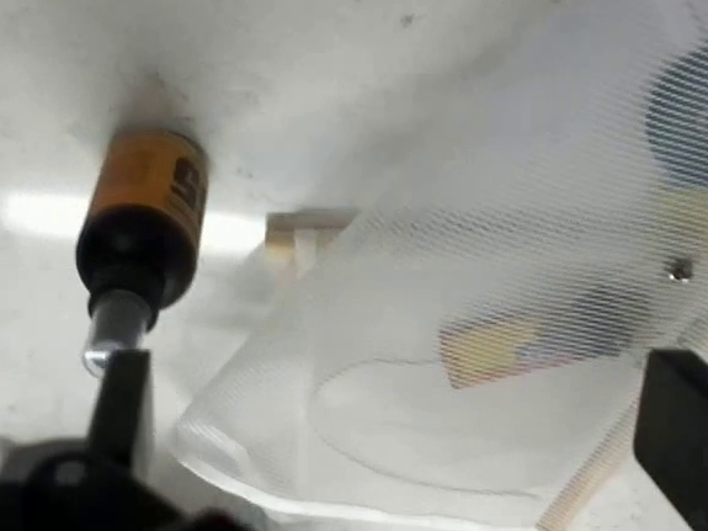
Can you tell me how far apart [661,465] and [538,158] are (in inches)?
10.24

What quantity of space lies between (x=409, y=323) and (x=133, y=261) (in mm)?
169

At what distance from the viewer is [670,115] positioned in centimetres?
39.4

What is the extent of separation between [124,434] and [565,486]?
40.8 cm

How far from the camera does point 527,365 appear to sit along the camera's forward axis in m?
0.466

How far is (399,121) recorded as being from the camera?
39.8 cm

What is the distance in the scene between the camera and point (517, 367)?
0.468 meters

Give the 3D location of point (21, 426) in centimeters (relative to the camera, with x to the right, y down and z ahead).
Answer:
(-19.6, 9.6, 51.2)

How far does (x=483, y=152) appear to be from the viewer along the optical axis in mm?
404

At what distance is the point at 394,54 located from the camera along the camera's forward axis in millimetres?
379

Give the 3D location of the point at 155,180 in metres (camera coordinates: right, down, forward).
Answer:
(-0.079, -0.034, 0.355)

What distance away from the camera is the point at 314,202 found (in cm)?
42.3

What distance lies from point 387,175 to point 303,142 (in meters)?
0.041

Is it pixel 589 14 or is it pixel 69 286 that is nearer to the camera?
pixel 589 14

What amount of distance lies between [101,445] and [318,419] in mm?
374

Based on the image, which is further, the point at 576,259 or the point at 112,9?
the point at 576,259

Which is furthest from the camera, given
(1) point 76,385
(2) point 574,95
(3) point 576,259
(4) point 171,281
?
(1) point 76,385

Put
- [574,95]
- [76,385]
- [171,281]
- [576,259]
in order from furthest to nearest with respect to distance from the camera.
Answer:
[76,385]
[576,259]
[574,95]
[171,281]

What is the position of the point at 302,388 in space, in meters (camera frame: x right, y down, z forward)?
(-0.028, 0.065, 0.479)

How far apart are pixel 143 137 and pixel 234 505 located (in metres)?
0.272

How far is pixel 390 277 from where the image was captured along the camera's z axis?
44.0 cm

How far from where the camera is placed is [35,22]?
0.361 m

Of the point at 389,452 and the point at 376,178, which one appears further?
the point at 389,452
